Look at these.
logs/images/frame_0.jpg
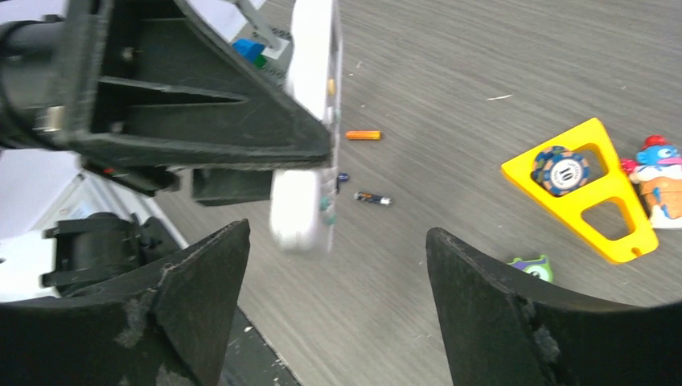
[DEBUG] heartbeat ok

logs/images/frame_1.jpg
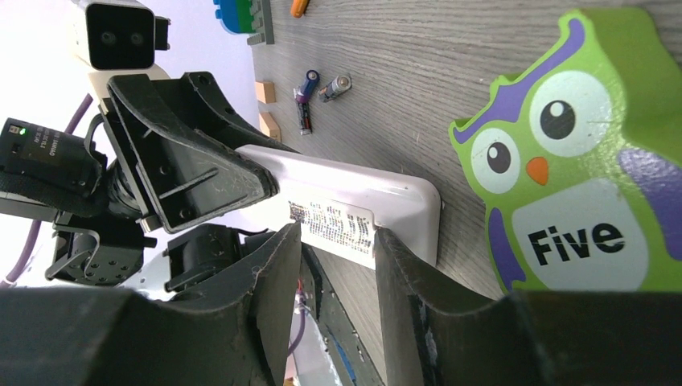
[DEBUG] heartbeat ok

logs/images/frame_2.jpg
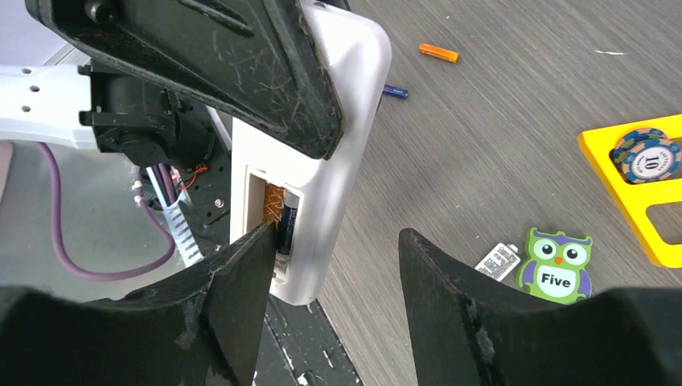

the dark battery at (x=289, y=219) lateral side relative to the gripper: left
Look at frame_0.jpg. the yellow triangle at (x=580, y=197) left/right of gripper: right
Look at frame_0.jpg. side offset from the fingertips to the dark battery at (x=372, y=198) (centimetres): 3.6 right
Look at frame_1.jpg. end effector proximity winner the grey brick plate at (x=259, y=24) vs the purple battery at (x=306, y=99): purple battery
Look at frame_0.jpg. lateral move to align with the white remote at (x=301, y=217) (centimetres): 1.2 left
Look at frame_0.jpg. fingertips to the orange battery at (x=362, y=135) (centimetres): 28.4
